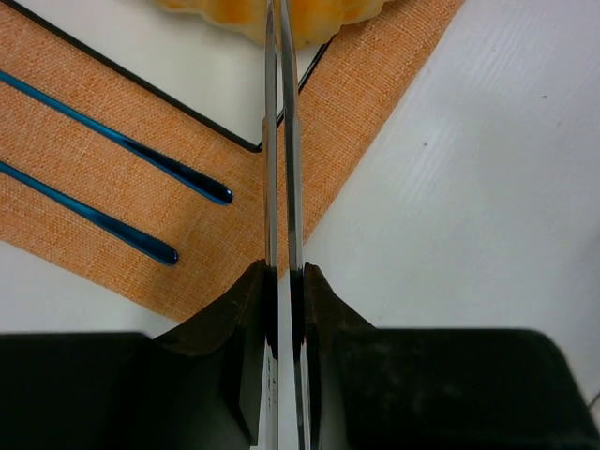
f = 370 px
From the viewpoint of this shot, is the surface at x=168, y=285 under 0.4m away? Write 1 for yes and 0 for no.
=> 1
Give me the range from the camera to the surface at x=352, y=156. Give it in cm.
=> Somewhere near 20.6cm.
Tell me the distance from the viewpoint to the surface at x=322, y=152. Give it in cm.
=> It's 20.6cm away.
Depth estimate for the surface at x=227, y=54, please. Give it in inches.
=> Roughly 7.4in from the viewpoint.
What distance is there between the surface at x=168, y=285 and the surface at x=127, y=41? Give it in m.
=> Somewhere around 0.136m.
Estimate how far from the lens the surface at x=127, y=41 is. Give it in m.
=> Around 0.183m.
